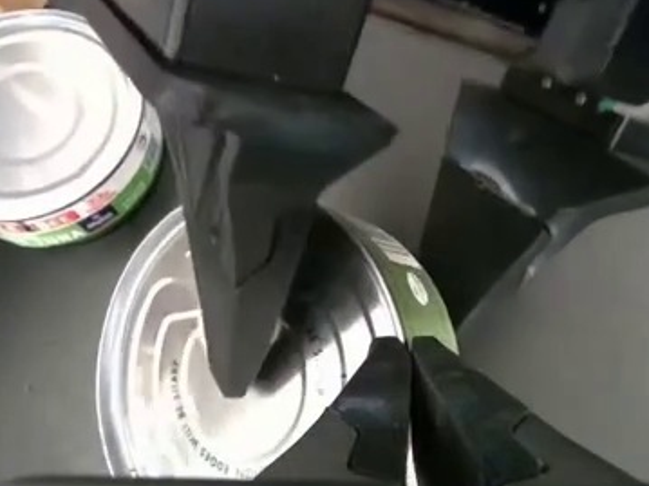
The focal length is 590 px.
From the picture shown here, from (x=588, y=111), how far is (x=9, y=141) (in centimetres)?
18.4

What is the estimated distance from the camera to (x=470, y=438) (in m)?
0.07

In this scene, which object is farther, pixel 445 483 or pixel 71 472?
pixel 71 472

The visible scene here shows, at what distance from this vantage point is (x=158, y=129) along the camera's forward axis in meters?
0.23

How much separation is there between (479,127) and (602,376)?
0.12 metres

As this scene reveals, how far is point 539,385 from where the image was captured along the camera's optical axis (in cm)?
21.3

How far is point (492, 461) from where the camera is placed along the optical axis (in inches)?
2.45

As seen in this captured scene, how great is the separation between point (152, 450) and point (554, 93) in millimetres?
125

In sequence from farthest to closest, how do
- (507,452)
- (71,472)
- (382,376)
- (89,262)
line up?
(89,262), (71,472), (382,376), (507,452)

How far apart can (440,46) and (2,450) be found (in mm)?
236

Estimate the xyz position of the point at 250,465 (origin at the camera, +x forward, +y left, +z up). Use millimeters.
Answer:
(125, 16, -48)

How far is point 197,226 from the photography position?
0.362ft

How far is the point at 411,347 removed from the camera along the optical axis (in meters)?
0.10

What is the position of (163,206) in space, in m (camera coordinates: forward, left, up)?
(0.233, 0.063, 0.014)

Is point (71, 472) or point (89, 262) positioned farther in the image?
point (89, 262)

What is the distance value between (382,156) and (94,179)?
0.365ft

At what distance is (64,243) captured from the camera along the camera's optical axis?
22.0 cm

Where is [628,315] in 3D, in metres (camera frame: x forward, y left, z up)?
(0.223, -0.118, -0.028)

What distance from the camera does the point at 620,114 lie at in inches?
5.14

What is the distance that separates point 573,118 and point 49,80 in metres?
0.18

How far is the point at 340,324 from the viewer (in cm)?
11.9

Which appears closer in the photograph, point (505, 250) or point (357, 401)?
point (357, 401)

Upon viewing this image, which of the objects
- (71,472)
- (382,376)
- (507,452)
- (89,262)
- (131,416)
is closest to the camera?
(507,452)
